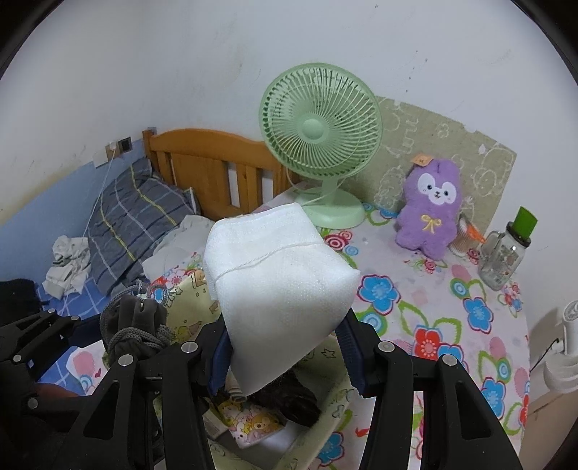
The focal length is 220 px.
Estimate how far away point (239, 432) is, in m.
0.154
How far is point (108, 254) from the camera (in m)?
0.664
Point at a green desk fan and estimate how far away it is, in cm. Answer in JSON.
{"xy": [320, 118], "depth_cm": 30.0}
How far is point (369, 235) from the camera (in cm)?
45.7
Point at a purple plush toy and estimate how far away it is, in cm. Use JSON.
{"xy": [426, 221], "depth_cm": 38.2}
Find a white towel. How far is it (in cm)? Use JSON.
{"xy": [284, 289], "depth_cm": 9.2}
